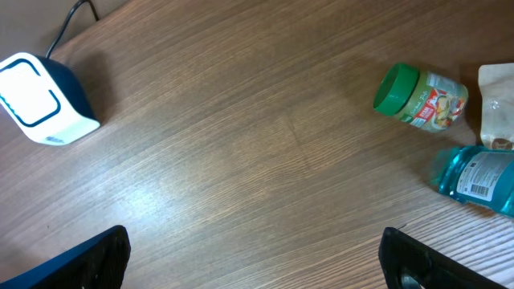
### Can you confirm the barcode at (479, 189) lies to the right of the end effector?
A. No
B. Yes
B. Yes

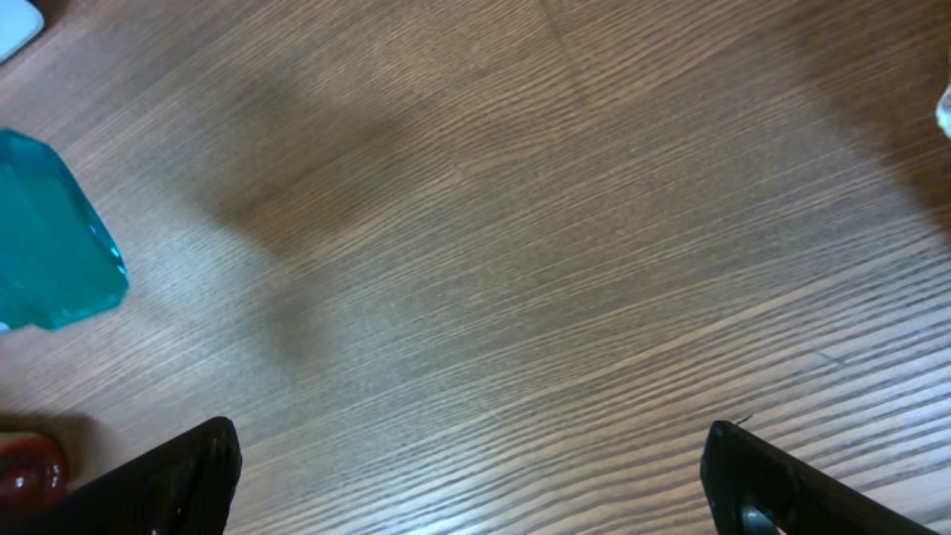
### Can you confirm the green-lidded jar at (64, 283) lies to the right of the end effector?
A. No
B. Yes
A. No

